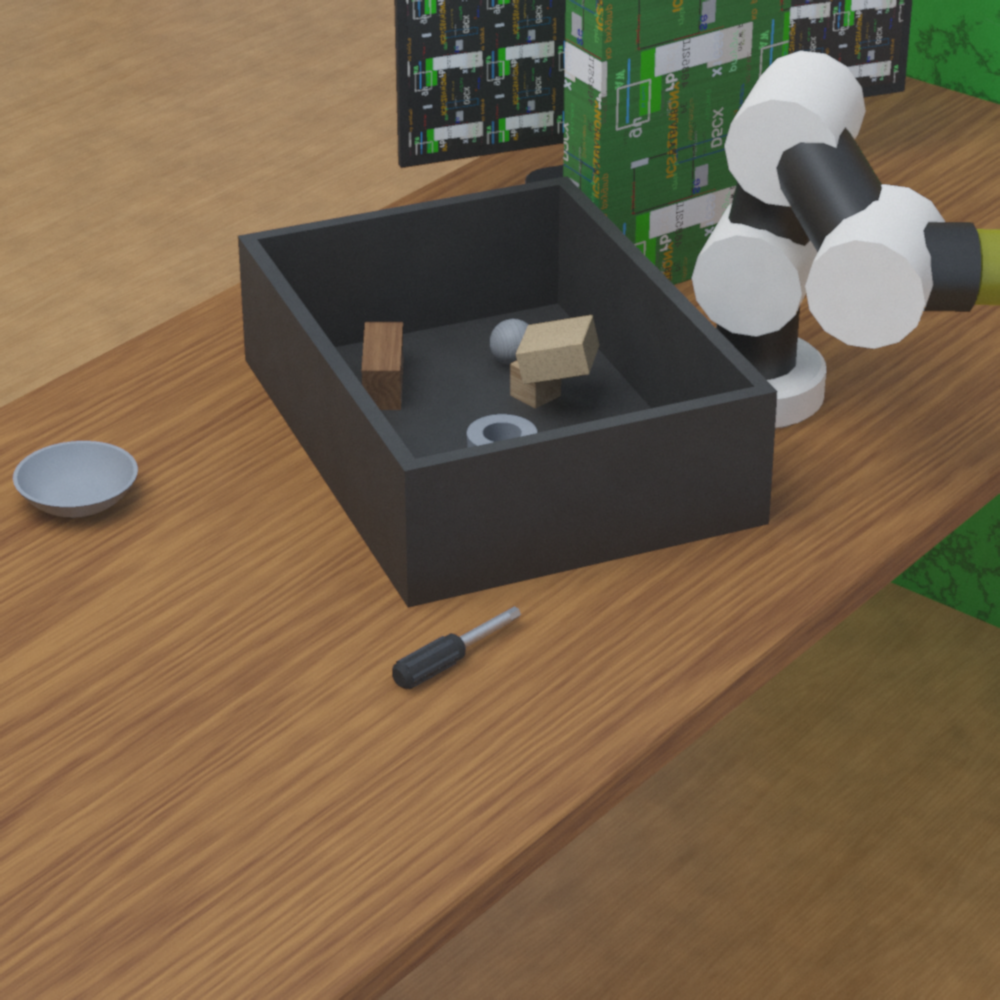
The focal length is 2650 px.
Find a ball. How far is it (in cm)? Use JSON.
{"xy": [507, 340], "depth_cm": 224.0}
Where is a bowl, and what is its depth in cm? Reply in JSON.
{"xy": [75, 477], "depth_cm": 211.1}
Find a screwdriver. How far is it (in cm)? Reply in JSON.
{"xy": [444, 652], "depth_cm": 189.0}
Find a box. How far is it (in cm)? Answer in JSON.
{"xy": [557, 349], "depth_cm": 214.6}
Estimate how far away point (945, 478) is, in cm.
211.9
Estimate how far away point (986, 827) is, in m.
2.73
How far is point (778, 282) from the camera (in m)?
2.11
